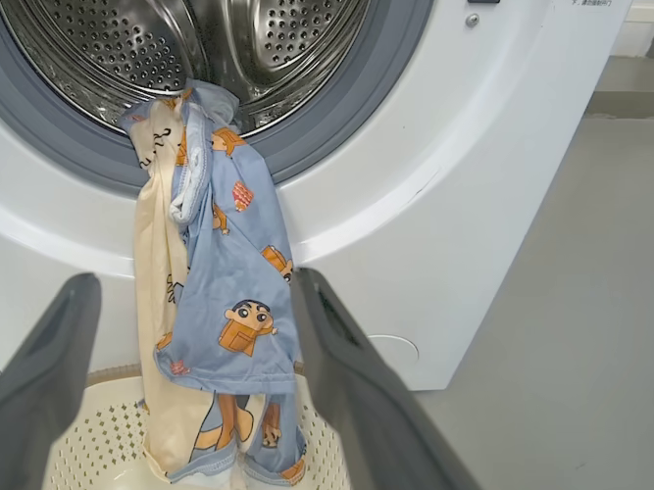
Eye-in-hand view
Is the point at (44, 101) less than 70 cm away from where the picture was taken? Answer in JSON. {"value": true}
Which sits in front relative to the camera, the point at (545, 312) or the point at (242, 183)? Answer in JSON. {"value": "point at (242, 183)"}
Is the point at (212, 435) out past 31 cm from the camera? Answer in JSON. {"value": true}
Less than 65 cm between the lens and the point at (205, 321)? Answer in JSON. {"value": true}
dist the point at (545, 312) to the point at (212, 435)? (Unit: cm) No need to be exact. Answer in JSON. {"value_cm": 54}
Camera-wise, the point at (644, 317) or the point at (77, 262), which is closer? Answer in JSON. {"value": "point at (77, 262)"}
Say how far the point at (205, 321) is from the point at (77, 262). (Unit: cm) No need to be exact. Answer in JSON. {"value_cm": 13}
